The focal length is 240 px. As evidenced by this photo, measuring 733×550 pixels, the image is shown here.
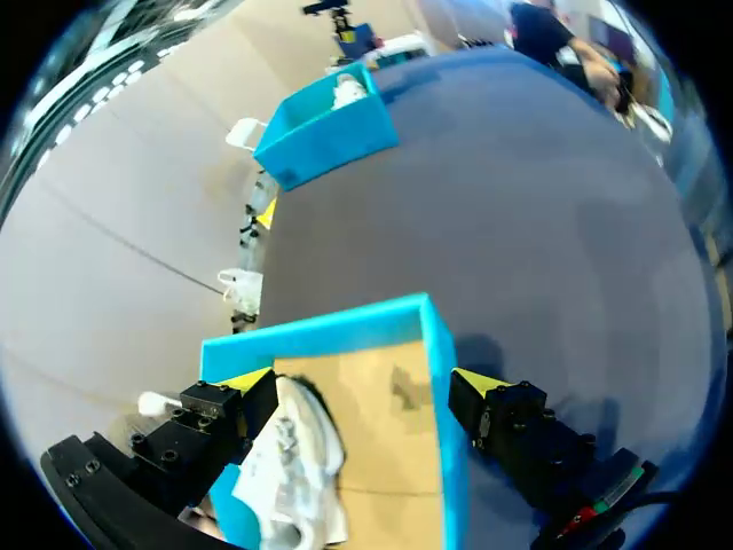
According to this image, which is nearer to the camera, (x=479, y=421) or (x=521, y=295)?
(x=479, y=421)

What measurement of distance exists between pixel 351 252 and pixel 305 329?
214mm

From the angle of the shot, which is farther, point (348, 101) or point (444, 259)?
point (348, 101)

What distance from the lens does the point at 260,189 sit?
7.573ft

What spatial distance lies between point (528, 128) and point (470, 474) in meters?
0.610

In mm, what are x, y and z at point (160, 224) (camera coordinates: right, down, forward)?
(-1292, -359, 1101)

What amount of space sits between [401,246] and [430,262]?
0.055 meters

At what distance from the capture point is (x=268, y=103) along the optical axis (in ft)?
6.431

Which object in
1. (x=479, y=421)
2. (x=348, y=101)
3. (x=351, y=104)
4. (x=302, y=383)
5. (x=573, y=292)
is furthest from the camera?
(x=348, y=101)

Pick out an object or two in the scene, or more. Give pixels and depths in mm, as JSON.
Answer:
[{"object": "box wall", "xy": [441, 379], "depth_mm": 147}, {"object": "cream shoe", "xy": [292, 460], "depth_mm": 222}]

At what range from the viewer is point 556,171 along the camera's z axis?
0.954 feet

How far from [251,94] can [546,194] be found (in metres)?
2.755

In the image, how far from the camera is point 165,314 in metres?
1.002

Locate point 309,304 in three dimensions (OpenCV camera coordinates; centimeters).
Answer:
(-9.2, 4.0, 39.9)

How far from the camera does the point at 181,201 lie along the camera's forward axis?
4.270 ft

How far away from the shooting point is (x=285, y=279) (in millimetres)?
448

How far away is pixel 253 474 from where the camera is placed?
20.2cm

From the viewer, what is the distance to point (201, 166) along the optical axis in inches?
60.26
